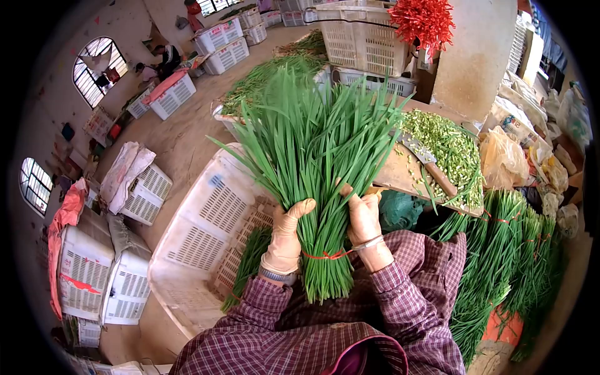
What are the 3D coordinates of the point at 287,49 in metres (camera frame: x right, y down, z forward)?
(-0.129, -1.025, 1.142)

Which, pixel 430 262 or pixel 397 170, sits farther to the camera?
pixel 397 170

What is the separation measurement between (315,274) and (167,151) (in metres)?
1.770

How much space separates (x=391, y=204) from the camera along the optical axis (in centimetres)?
57.8

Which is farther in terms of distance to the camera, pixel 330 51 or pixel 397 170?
pixel 330 51

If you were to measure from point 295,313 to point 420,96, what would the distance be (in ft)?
3.528

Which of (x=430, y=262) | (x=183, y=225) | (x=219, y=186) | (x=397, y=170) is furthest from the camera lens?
(x=219, y=186)

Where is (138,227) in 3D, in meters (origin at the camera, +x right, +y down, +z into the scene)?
(-1.266, 0.296, 1.025)

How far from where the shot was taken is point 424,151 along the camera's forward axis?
0.481 meters

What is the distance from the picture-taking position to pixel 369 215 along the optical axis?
0.906 feet

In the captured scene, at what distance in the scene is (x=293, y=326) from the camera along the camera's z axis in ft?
1.195

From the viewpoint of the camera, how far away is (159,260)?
0.528 meters

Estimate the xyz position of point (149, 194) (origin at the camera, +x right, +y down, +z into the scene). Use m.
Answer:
(-1.043, 0.038, 0.980)

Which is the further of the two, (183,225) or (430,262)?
(183,225)

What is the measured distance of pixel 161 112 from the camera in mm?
1753

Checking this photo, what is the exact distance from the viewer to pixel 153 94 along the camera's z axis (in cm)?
161.8

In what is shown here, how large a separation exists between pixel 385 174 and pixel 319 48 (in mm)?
1099

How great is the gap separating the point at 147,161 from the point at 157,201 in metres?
0.320

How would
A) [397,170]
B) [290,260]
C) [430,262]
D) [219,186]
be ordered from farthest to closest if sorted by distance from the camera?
[219,186] > [397,170] > [430,262] > [290,260]

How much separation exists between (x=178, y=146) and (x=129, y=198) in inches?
29.27

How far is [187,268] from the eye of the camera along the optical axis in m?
0.687

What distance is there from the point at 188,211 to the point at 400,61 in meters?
1.085

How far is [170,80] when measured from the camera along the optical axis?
160.0cm
